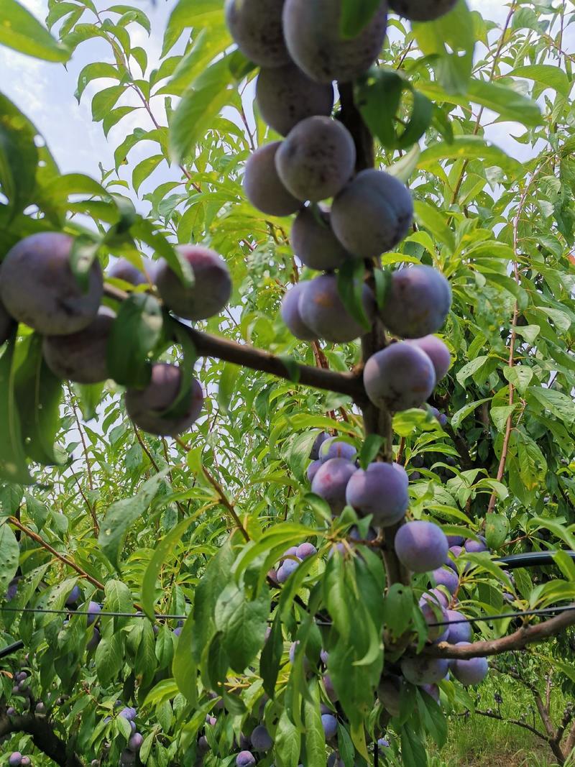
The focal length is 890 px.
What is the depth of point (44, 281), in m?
0.435
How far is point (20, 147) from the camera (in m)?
0.456
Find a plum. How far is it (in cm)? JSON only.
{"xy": [371, 213], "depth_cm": 46.5}
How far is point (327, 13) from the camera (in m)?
0.426
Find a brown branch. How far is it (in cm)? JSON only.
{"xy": [54, 552], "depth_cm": 99.3}
